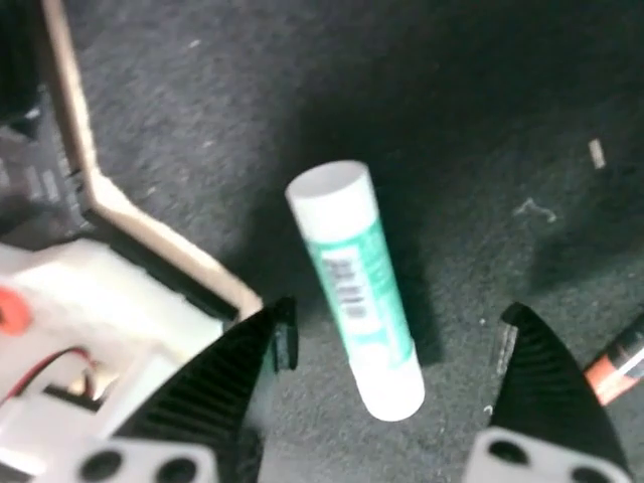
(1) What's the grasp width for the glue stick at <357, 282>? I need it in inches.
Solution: Approximately 0.8 in.
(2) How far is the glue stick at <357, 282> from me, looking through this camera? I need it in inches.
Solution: Roughly 4.6 in from the viewpoint.
